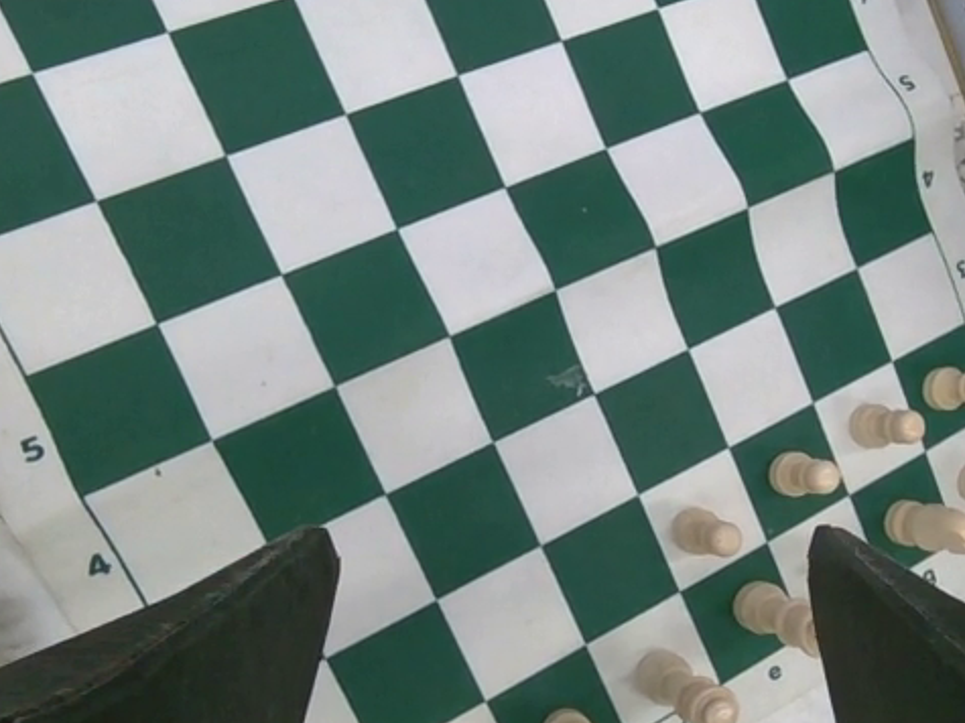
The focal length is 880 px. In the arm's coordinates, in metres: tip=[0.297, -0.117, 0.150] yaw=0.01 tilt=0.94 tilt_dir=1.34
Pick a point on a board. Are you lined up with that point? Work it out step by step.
Board: pixel (415, 240)
Spot straight below the gripper: (447, 507)
Gap right in the image ~ -0.010 m
Gap up in the image ~ 0.083 m
Image right, in the arm's axes = (cos(yaw), sin(yaw)) = (cos(0.01), sin(0.01)) = (1.000, 0.010)
Image up, in the arm's axes = (-sin(yaw), cos(yaw)) = (-0.010, 1.000)
Move = gap right * image right + gap up * image up = -0.010 * (1.000, 0.010) + 0.083 * (-0.010, 1.000) = (-0.011, 0.083) m
Goal = tip + move = (0.297, -0.117) + (-0.011, 0.083) = (0.286, -0.034) m
Length of the move = sqrt((-0.011)**2 + 0.083**2) = 0.084 m
Lined up (within 0.02 m)? 0.084 >= 0.02, so no
